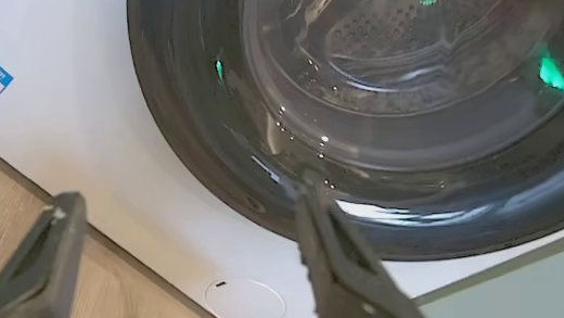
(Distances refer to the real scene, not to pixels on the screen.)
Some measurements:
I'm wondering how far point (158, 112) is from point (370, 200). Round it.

23 cm

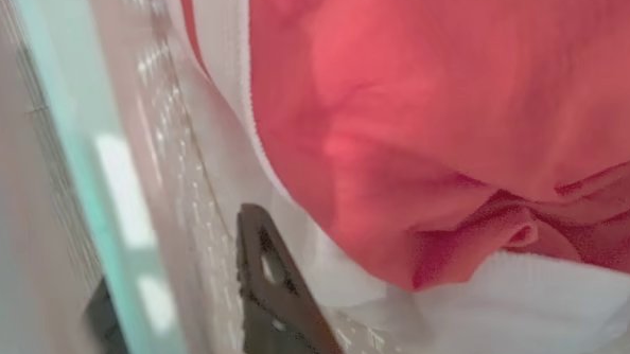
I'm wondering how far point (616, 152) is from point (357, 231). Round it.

7 cm

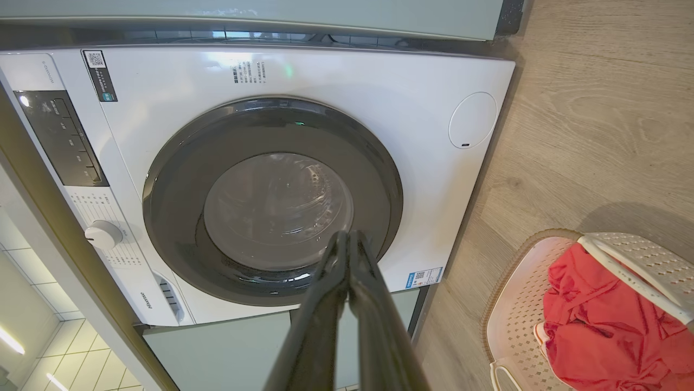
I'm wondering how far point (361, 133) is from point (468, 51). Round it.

27 cm

